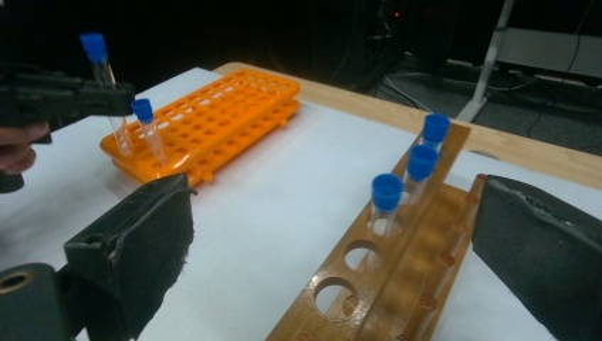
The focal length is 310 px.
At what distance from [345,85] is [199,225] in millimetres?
1513

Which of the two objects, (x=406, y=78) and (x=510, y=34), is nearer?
(x=510, y=34)

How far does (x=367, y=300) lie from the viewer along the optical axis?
157mm

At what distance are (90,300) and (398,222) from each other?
17.3 cm

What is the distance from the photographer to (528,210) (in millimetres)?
71

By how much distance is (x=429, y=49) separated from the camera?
166.1 cm

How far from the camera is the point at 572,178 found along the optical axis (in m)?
0.353

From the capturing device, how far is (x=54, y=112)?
0.811 ft

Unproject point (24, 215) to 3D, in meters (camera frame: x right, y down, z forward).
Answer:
(-0.310, 0.051, 0.345)

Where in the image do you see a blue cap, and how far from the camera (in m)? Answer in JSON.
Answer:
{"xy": [92, 46], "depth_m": 0.246}

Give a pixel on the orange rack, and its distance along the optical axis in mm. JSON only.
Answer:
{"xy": [215, 120], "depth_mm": 389}

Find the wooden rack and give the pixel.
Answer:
[398,277]

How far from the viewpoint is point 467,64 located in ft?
6.510

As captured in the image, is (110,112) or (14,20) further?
(14,20)

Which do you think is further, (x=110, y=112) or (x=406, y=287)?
(x=110, y=112)

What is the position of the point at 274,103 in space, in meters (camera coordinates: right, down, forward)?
(-0.034, -0.088, 0.407)

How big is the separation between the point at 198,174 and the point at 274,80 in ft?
0.626

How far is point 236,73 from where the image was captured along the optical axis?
0.486 meters

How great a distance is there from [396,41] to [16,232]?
199.0 cm

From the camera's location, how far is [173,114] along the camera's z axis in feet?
1.300
